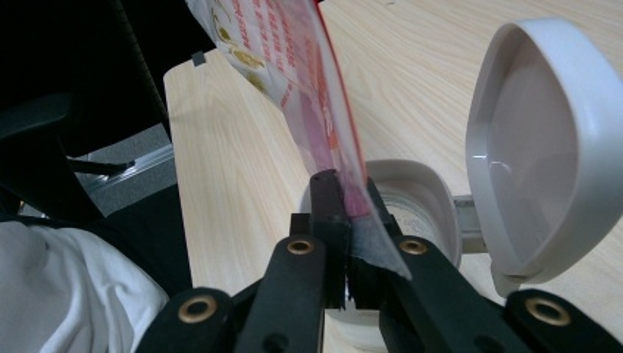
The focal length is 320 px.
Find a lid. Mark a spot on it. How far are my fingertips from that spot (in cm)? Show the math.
Where the fingertips would meet: pixel (336, 200), depth ≈ 11.2 cm
Lid: pixel (539, 147), depth ≈ 10.0 cm
Ahead = object depth − fingertip depth = 10.0 − 11.2 = -1.2 cm
Right of the fingertips ≈ 6.4 cm
Down from the fingertips ≈ -1.8 cm
Total distance = √(ahead² + right² + down²) = √((-1.2)² + 6.4² + (-1.8)²) = 6.8 cm
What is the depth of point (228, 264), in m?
0.274
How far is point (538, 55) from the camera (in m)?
0.099
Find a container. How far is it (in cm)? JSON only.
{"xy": [416, 202], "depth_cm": 17.4}
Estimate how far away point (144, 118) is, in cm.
128.5
